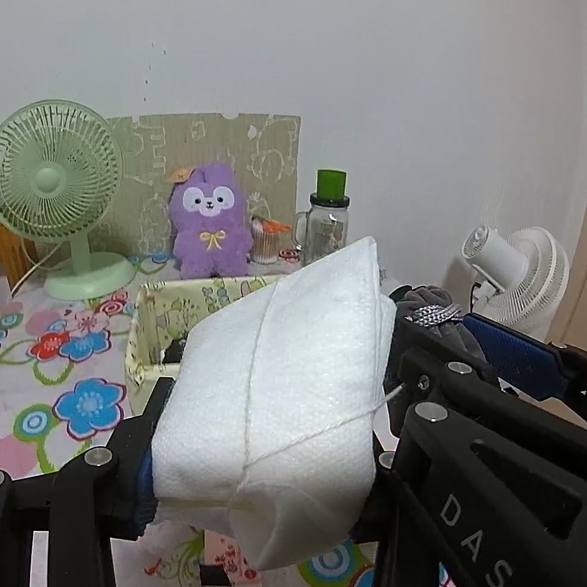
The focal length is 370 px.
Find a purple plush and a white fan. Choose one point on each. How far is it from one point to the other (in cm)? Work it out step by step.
Purple plush: at (206, 208), depth ≈ 62.2 cm
White fan: at (525, 270), depth ≈ 66.5 cm
Difference in the image plane ≈ 72.1 cm
Depth difference = 66.5 - 62.2 = 4.3 cm
Straight-line distance = √(difference in the image plane² + depth difference²) = √(72.1² + 4.3²) = 72.2 cm
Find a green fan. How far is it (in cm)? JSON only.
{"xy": [53, 159], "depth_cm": 42.9}
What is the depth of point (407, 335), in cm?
11.7
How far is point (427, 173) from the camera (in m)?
0.749
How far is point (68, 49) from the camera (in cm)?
53.0
